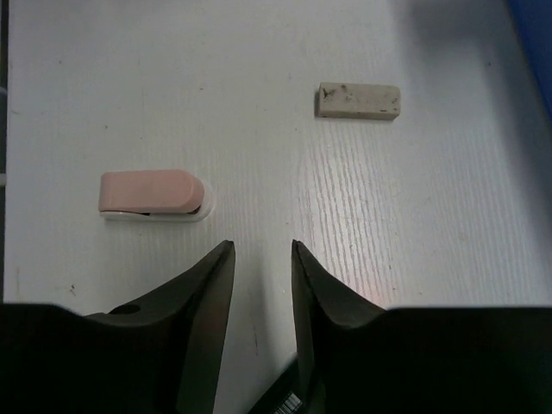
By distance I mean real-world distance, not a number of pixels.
<question>What's the spatial distance between the point at (411, 43) and the point at (474, 147)?</question>
<answer>Roughly 0.088 m.</answer>
<question>Distance, the point at (97, 124) to the point at (59, 143)?</question>
<answer>Roughly 0.028 m.</answer>
<question>Report the depth value at the point at (474, 147).</question>
<answer>Roughly 0.231 m.</answer>
<question>Say the depth of the point at (476, 275).</question>
<answer>Roughly 0.217 m.</answer>
<question>Next, the distance between the point at (229, 225) and the point at (55, 22).</question>
<answer>Roughly 0.195 m.</answer>
